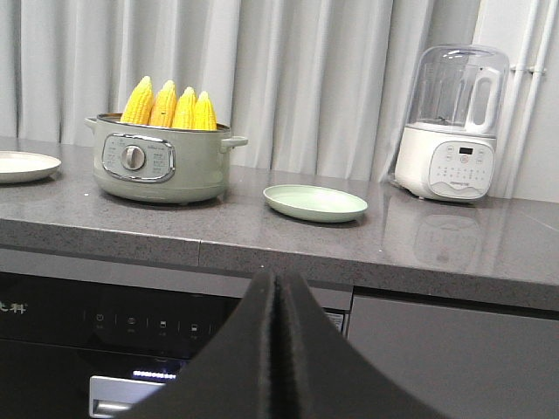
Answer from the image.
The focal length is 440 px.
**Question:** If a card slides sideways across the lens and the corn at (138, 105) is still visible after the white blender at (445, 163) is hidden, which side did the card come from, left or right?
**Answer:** Right

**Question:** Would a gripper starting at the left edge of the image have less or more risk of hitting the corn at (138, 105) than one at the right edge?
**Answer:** More

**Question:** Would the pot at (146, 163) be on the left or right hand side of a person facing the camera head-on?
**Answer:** Right

